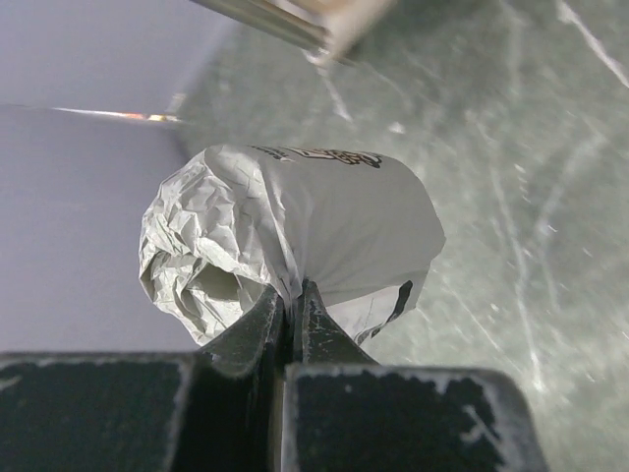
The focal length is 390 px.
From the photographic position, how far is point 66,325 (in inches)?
16.82

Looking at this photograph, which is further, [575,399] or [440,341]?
[440,341]

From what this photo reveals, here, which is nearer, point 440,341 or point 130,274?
point 440,341

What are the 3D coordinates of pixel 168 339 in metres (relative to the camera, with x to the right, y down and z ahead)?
(-0.188, 0.132, 0.498)

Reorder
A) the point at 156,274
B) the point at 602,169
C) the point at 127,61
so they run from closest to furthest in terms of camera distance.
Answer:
the point at 156,274 < the point at 602,169 < the point at 127,61

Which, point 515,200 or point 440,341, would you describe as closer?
point 515,200

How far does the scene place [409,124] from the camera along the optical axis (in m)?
0.43

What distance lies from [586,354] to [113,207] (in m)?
0.59

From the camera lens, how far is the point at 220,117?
0.60m

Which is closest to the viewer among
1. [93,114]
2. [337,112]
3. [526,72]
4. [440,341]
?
[526,72]

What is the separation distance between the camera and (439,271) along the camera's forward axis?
0.43 meters

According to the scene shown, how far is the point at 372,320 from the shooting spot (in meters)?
0.19

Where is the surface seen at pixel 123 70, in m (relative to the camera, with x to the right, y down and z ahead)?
(-0.276, -0.244, 0.553)

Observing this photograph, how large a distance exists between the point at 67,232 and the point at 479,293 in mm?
496

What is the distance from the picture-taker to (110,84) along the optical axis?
1.858 ft

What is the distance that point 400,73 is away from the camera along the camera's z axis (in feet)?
1.39

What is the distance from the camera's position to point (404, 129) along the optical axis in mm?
431

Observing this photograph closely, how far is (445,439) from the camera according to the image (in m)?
0.03

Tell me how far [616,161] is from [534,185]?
64 millimetres

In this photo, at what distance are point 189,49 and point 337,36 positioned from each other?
29.3cm

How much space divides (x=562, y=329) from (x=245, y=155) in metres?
0.37

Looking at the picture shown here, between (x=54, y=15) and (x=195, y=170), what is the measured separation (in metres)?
0.45

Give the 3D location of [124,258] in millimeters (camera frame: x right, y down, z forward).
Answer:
(-254, 26, 513)
